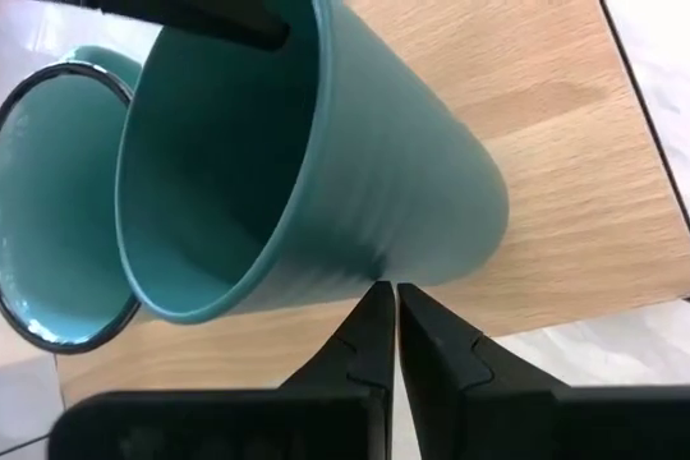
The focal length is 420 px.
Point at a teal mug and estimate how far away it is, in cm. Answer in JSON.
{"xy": [44, 221], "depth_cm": 19.5}
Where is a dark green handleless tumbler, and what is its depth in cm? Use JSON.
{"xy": [311, 185], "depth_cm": 7.4}
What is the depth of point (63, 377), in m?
0.305
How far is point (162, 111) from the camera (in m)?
0.118
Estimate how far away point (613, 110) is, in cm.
16.2
